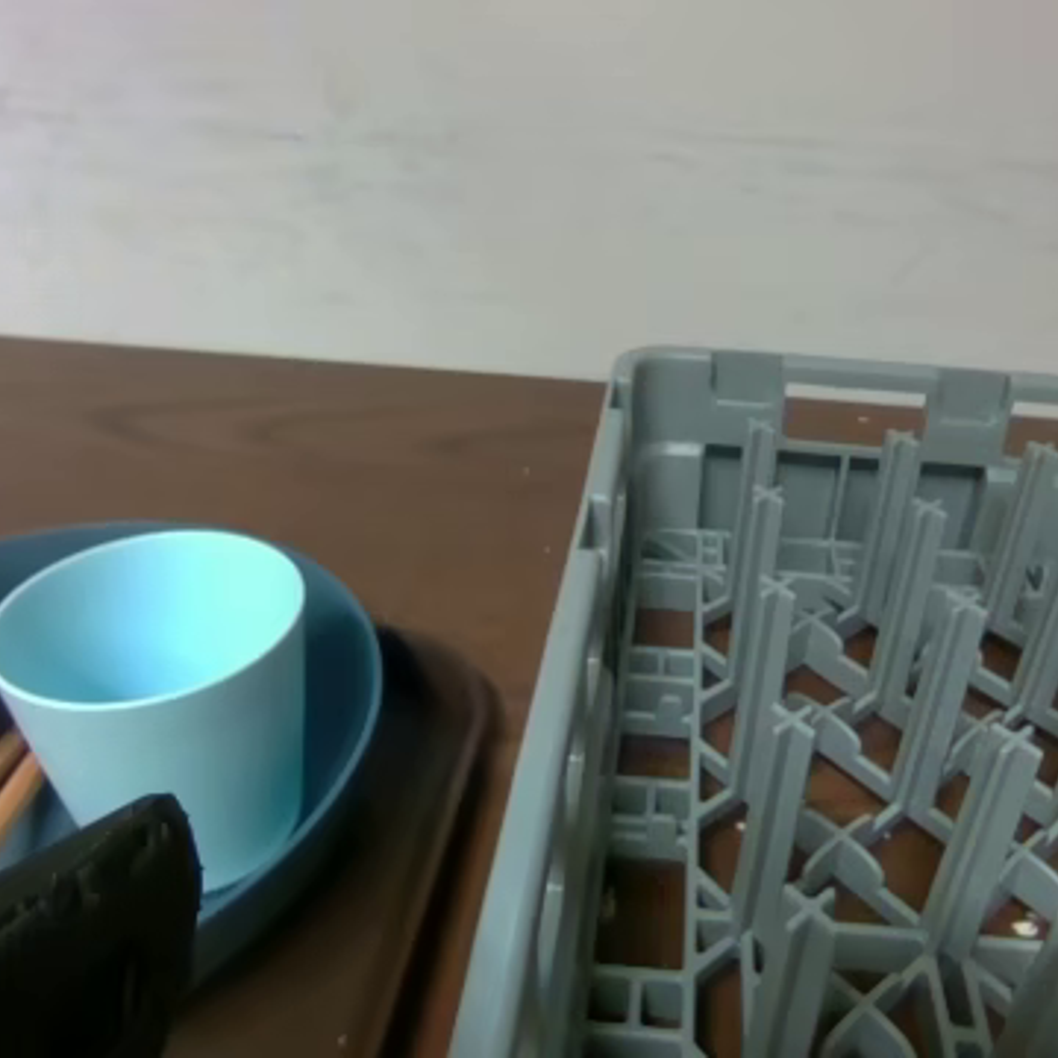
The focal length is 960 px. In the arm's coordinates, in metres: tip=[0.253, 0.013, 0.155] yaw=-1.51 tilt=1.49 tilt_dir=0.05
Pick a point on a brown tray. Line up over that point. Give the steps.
Brown tray: at (304, 997)
Where the gripper would land: below the picture
Error right in the picture ≈ -0.082 m
Error up in the picture ≈ 0.088 m
Picture right, in the arm's axes = (cos(yaw), sin(yaw)) = (cos(-1.51), sin(-1.51)) = (0.061, -0.998)
Picture up, in the arm's axes = (-sin(yaw), cos(yaw)) = (0.998, 0.061)
Move = error right · picture right + error up · picture up = -0.082 · (0.061, -0.998) + 0.088 · (0.998, 0.061) = (0.083, 0.087) m
New position = tip + move = (0.253, 0.013) + (0.083, 0.087) = (0.336, 0.100) m
Length of the move = √(0.083² + 0.087²) = 0.120 m
Lined up to begin with (within 0.02 m)? 0.120 ≥ 0.02, so no
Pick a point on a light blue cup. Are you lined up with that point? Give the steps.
Light blue cup: at (139, 645)
Where the gripper would land: below the picture
Error right in the picture ≈ -0.144 m
Error up in the picture ≈ 0.159 m
Picture right, in the arm's axes = (cos(yaw), sin(yaw)) = (cos(-1.51), sin(-1.51)) = (0.061, -0.998)
Picture up, in the arm's axes = (-sin(yaw), cos(yaw)) = (0.998, 0.061)
Move = error right · picture right + error up · picture up = -0.144 · (0.061, -0.998) + 0.159 · (0.998, 0.061) = (0.150, 0.153) m
New position = tip + move = (0.253, 0.013) + (0.150, 0.153) = (0.403, 0.166) m
Length of the move = √(0.150² + 0.153²) = 0.214 m
Lined up (within 0.02 m)? 0.214 ≥ 0.02, so no
